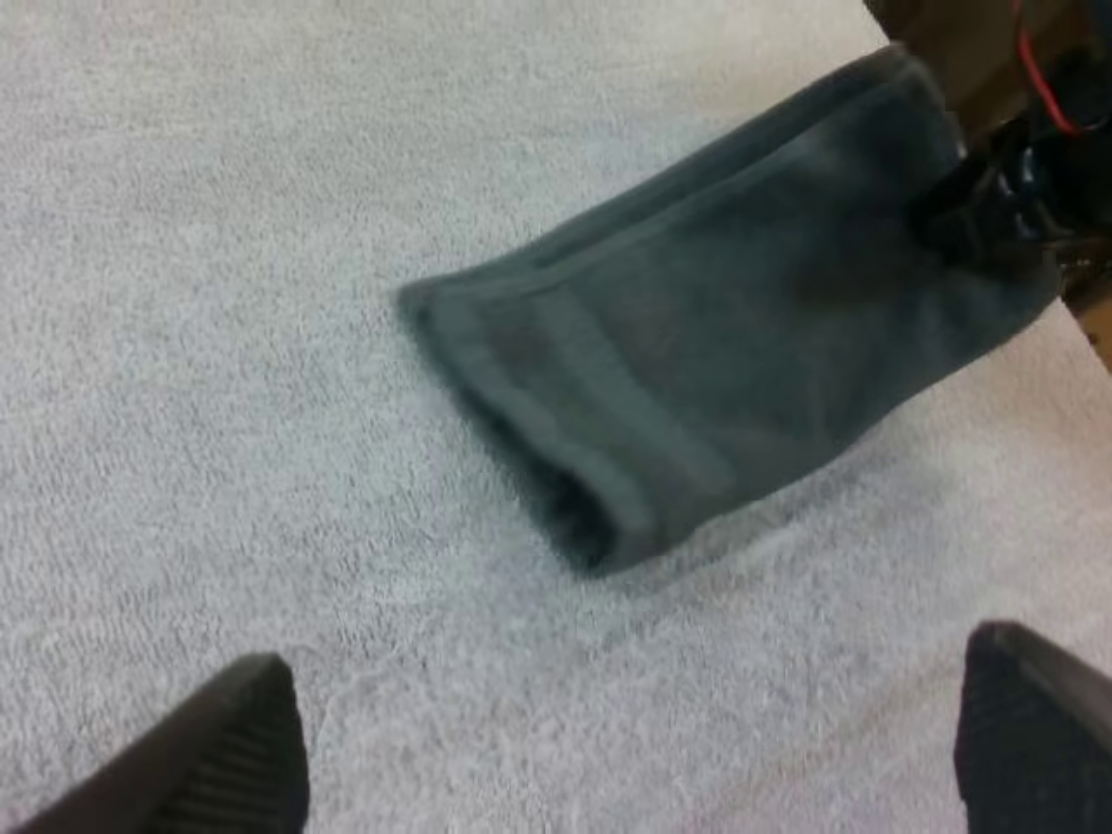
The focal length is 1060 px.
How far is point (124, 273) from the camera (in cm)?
38.2
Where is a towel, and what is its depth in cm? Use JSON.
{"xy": [692, 343], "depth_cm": 45.7}
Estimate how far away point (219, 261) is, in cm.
40.0
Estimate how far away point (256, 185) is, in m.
0.422
